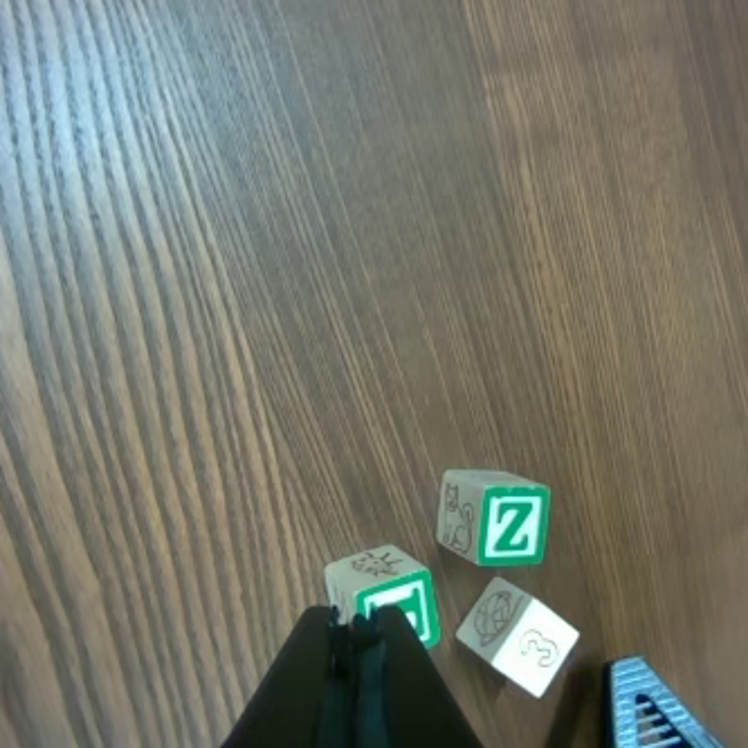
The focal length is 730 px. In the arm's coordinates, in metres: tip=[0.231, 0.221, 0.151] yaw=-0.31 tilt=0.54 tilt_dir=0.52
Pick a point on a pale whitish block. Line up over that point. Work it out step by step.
Pale whitish block: pixel (522, 639)
Where the gripper would land: (174, 451)
Offset right in the picture ≈ 0.123 m
Offset up in the picture ≈ -0.074 m
Picture right, in the arm's axes = (cos(yaw), sin(yaw)) = (cos(-0.31), sin(-0.31)) = (0.952, -0.305)
Picture up, in the arm's axes = (-sin(yaw), cos(yaw)) = (0.305, 0.952)
Move = offset right * picture right + offset up * picture up = 0.123 * (0.952, -0.305) + (-0.074) * (0.305, 0.952) = (0.095, -0.108) m
New position = tip + move = (0.231, 0.221) + (0.095, -0.108) = (0.326, 0.113) m
Distance to move = sqrt(0.095^2 + (-0.108)^2) = 0.144 m
Lined up before moving (within 0.02 m)? 0.144 >= 0.02, so no
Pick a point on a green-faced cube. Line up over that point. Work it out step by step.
Green-faced cube: pixel (376, 578)
Where the gripper would land: (174, 451)
Offset right in the picture ≈ 0.066 m
Offset up in the picture ≈ -0.044 m
Picture right, in the arm's axes = (cos(yaw), sin(yaw)) = (cos(-0.31), sin(-0.31)) = (0.952, -0.305)
Picture up, in the arm's axes = (-sin(yaw), cos(yaw)) = (0.305, 0.952)
Move = offset right * picture right + offset up * picture up = 0.066 * (0.952, -0.305) + (-0.044) * (0.305, 0.952) = (0.049, -0.062) m
New position = tip + move = (0.231, 0.221) + (0.049, -0.062) = (0.280, 0.159) m
Distance to move = sqrt(0.049^2 + (-0.062)^2) = 0.079 m
Lined up before moving (within 0.02 m)? 0.079 >= 0.02, so no
